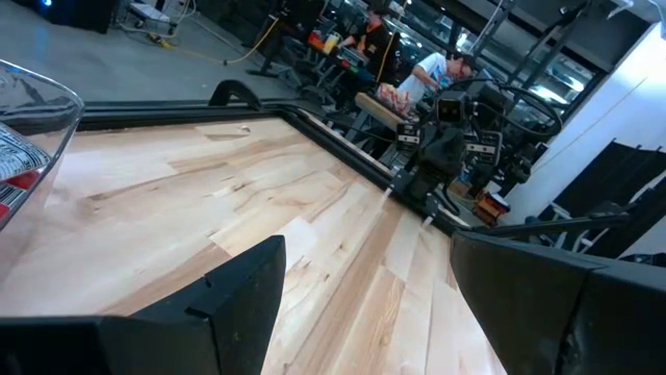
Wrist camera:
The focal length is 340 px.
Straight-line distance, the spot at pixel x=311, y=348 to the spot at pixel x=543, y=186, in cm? Close to 395.2cm.
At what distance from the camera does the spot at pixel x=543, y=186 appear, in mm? The depth is 3560mm.
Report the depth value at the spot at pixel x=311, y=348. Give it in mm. Roughly 302mm.
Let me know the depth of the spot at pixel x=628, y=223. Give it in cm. Its depth is about 65.2cm.
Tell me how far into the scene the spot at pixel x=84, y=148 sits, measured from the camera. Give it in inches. About 14.2in.
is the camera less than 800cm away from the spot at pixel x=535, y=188 yep
